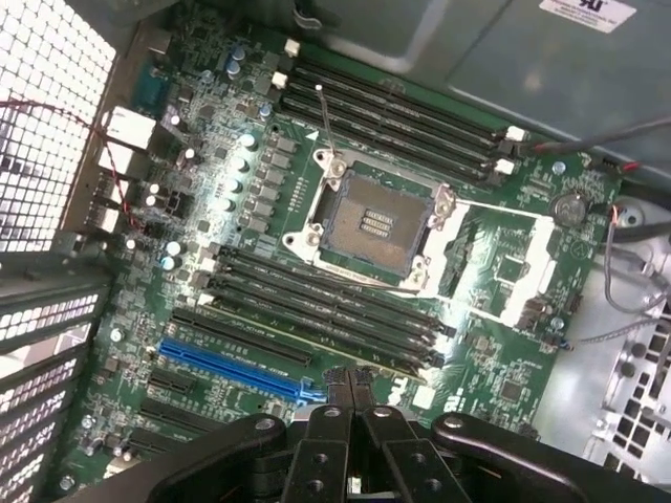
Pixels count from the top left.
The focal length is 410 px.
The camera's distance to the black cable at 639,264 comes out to 0.287 m.
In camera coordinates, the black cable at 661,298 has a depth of 0.258 m.
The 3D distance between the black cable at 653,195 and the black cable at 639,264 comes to 0.049 m.
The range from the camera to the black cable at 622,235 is 0.281 m.
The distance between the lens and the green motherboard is 0.259 m.
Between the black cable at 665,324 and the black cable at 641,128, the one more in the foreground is the black cable at 641,128.
